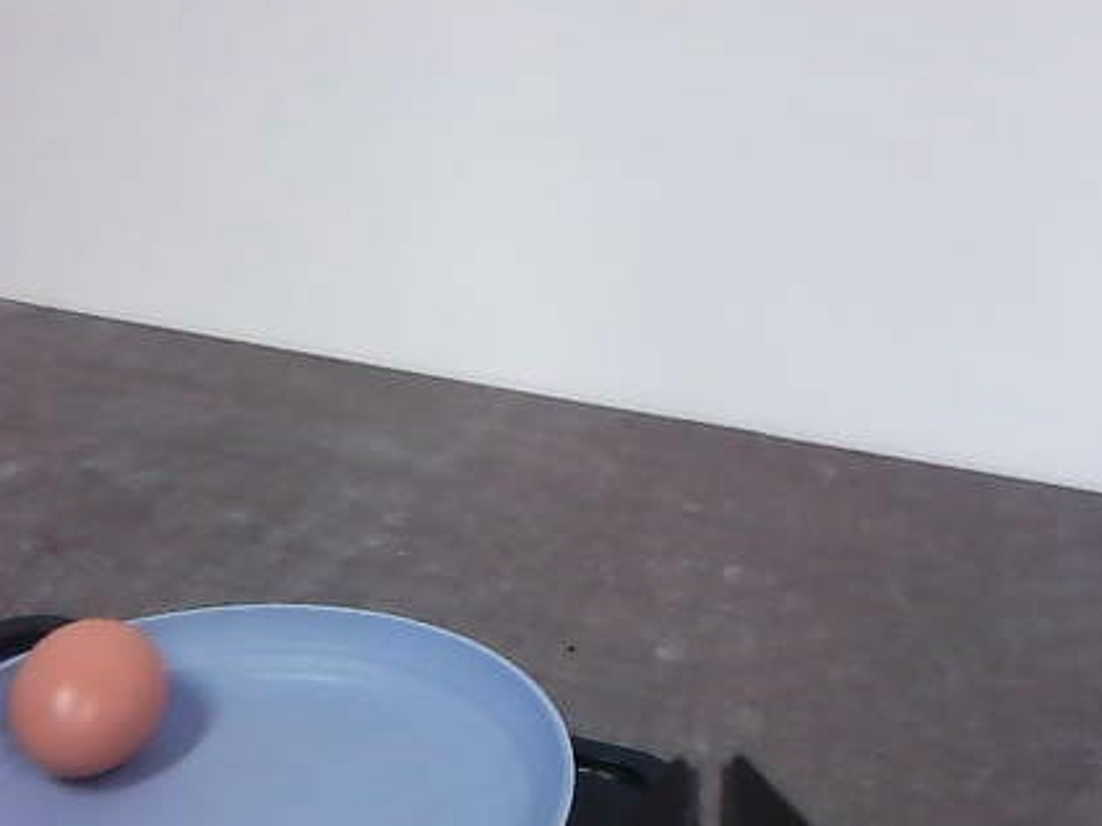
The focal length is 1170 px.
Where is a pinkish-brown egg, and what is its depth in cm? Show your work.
Location: (89, 689)
Edge pixels: (37, 645), (140, 748)
Size in pixels = sqrt((140 - 37)**2 + (748 - 645)**2) = 146 px
Physical size ~ 4.4 cm
Depth = focal length * physical size / size in pixels = 1170 * 4.4 / 146 = 35.3 cm
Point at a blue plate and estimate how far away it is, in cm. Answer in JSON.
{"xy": [350, 788], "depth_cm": 37.6}
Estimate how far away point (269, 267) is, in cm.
74.7
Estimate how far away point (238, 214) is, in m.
0.737
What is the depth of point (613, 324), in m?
0.731
